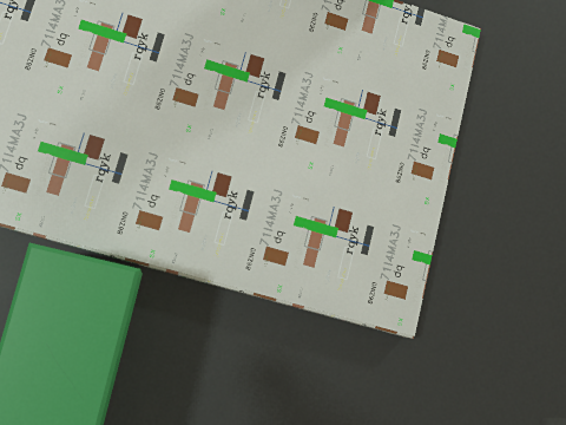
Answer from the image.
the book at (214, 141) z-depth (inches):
9.8
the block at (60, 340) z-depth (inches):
7.4
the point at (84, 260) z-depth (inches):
7.5
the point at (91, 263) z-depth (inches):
7.6
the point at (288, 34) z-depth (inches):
10.3
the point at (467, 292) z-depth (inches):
10.8
